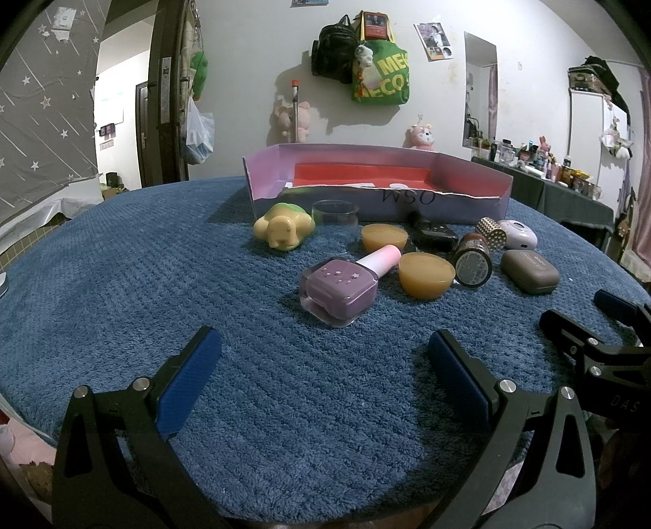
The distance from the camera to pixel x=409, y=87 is 1177 millimetres.
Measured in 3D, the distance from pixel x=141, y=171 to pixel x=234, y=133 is 3288 millimetres.
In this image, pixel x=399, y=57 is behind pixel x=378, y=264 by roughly 812 millimetres.
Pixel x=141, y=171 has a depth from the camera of 3218 millimetres.
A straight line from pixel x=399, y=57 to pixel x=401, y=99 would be 254 millimetres long.
